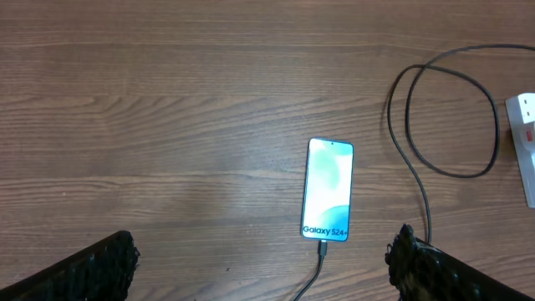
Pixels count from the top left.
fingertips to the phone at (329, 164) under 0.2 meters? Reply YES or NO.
NO
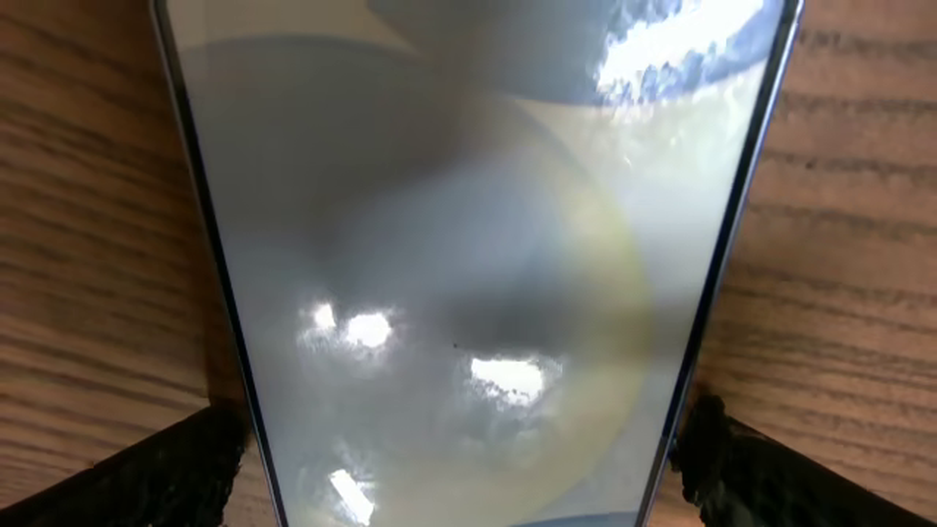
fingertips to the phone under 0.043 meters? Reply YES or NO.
NO
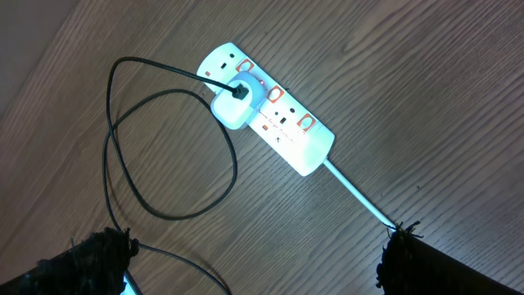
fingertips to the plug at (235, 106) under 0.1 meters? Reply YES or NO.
NO
